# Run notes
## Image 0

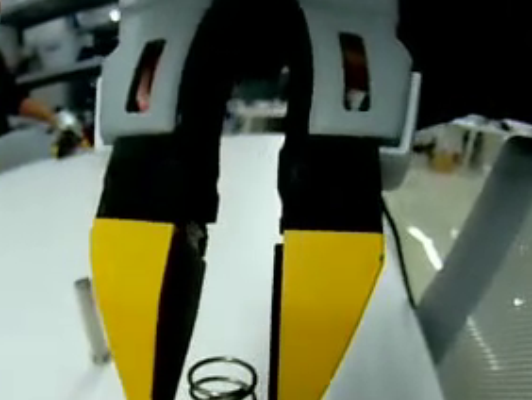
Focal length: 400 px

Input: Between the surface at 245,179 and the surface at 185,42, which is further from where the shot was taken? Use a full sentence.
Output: Depth comparison of the surface at 185,42 and the surface at 245,179: the farther is the surface at 245,179.
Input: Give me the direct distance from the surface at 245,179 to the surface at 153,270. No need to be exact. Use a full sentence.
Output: The surface at 245,179 and the surface at 153,270 sit about 71 centimetres from each other.
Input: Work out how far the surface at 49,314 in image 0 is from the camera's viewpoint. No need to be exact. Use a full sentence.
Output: The z-distance from the camera to the surface at 49,314 in image 0 is 29 centimetres.
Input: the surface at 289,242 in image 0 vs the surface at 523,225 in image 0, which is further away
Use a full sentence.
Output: Comparing the surface at 289,242 in image 0 with the surface at 523,225 in image 0, the object at greater depth is the surface at 523,225 in image 0.
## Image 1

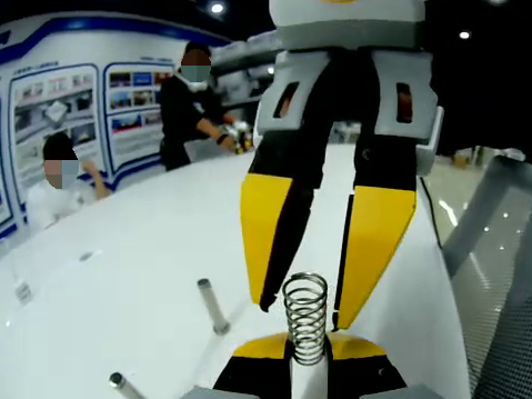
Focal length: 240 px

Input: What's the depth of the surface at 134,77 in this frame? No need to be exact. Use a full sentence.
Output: Measured from the camera, the surface at 134,77 is 194 centimetres away.
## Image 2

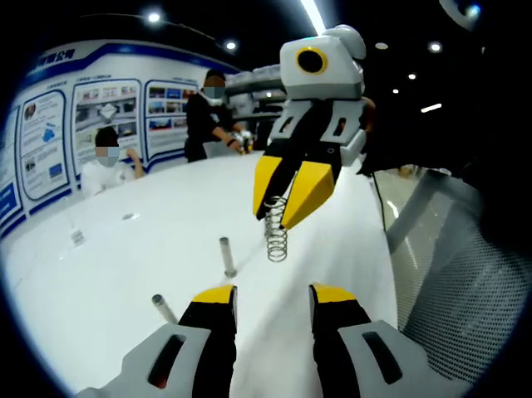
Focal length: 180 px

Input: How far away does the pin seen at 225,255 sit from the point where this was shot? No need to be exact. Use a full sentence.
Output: The image puts the pin seen at 225,255 at a depth of 20 centimetres.
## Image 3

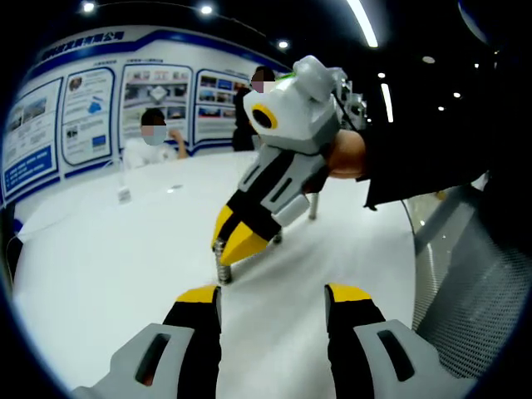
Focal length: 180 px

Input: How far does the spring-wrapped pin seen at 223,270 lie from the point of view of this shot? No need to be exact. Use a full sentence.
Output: Measured from the camera, the spring-wrapped pin seen at 223,270 is 17 centimetres away.
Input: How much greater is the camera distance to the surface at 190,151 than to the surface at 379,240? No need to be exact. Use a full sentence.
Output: The difference in camera distance, the surface at 190,151 minus the surface at 379,240, is 187 centimetres.
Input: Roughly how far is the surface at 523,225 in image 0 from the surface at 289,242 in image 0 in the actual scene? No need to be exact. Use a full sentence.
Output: The direct distance between the surface at 523,225 in image 0 and the surface at 289,242 in image 0 works out to 23 centimetres.
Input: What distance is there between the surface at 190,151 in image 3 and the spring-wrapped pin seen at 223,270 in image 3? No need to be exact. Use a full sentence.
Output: The surface at 190,151 in image 3 and the spring-wrapped pin seen at 223,270 in image 3 are 235 centimetres apart.
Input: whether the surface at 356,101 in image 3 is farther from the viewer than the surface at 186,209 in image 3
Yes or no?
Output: yes
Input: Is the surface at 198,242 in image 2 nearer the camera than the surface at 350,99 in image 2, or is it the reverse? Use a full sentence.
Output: Comparing the surface at 198,242 in image 2 and the surface at 350,99 in image 2, the smaller distance from the camera belongs to the surface at 350,99 in image 2.
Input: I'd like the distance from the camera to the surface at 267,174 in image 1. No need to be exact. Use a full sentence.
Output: The surface at 267,174 in image 1 sits 9 centimetres from the camera.
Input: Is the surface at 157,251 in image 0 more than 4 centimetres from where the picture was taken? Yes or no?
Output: yes
